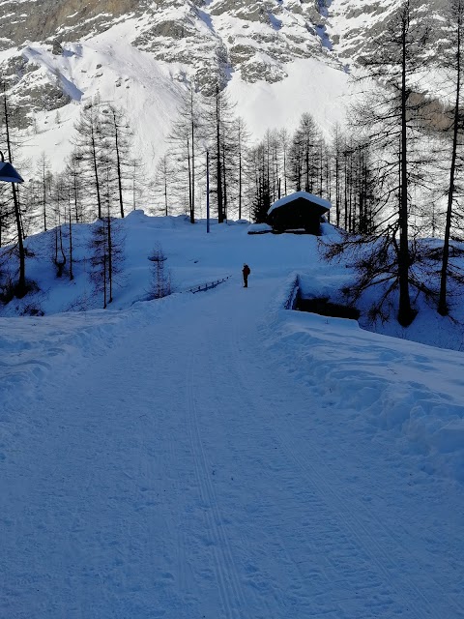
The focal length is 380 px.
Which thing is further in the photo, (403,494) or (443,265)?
(443,265)

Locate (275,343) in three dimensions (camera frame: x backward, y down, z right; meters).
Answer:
(-9.41, 0.84, 1.08)

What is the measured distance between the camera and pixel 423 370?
654 cm

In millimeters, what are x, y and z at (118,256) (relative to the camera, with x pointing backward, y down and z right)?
(-29609, -4076, -8789)

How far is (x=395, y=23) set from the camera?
14.6 meters

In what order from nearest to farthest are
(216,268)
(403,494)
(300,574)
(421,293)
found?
(300,574) < (403,494) < (421,293) < (216,268)

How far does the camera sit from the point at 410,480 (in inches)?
150

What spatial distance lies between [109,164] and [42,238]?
35.7 ft

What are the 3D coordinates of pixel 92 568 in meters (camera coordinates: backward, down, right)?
(-2.79, 1.89, -1.02)

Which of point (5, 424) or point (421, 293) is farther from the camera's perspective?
point (421, 293)

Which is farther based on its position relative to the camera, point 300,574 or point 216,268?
point 216,268

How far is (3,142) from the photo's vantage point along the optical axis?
958 inches

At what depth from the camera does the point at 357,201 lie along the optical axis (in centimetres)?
5675

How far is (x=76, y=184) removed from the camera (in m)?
38.1

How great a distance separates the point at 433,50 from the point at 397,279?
8903 mm

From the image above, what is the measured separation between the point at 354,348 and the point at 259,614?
20.8ft

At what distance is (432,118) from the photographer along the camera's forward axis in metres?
14.7

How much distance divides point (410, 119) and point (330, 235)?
2626 centimetres

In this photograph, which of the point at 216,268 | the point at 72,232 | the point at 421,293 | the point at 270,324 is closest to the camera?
the point at 270,324

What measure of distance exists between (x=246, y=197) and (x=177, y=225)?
93.1 feet

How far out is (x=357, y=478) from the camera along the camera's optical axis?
12.8 ft

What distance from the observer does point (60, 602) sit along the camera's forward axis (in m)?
2.51

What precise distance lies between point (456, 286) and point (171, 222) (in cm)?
3069
